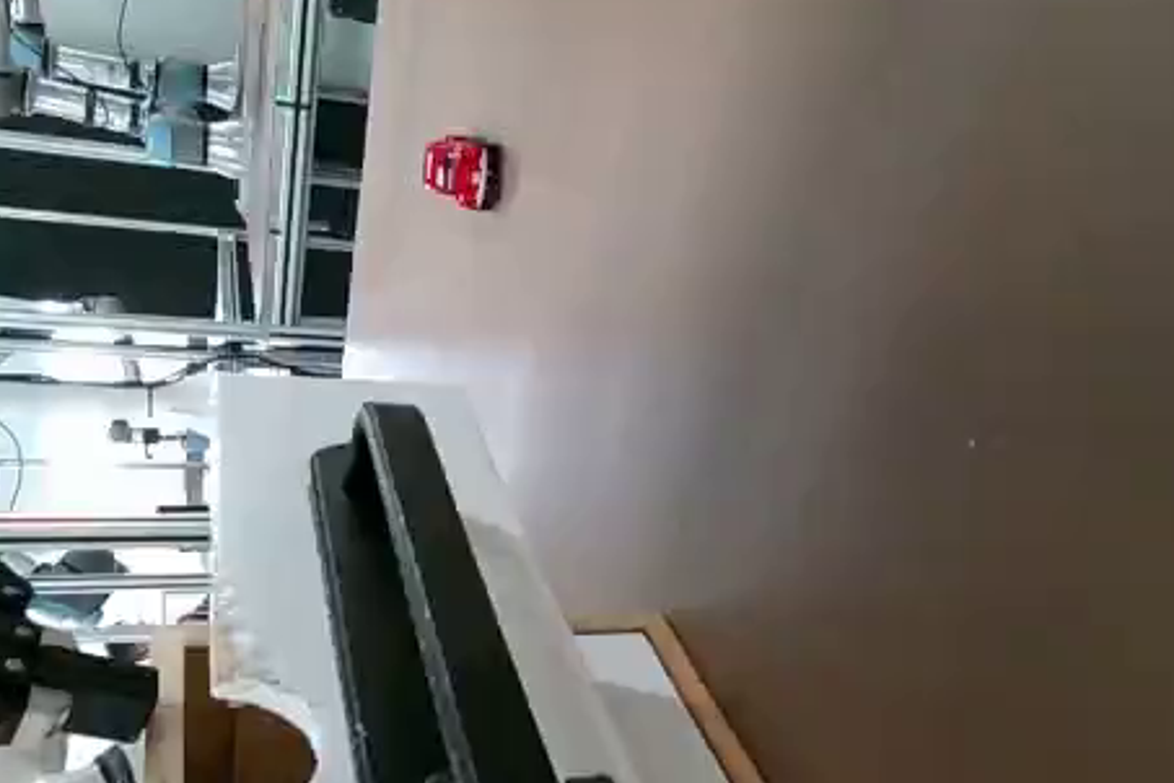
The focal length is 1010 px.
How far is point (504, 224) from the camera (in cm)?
68.5
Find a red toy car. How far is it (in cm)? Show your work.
Pixel: (462, 162)
Endpoints: (461, 136), (461, 206)
Size in the image = 206 - 136 = 70 px
True size ≈ 4.9 cm
Depth = focal length * true size / size in the image = 1010 * 4.9 / 70 = 70.7 cm
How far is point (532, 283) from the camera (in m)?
0.622
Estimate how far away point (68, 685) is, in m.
0.312
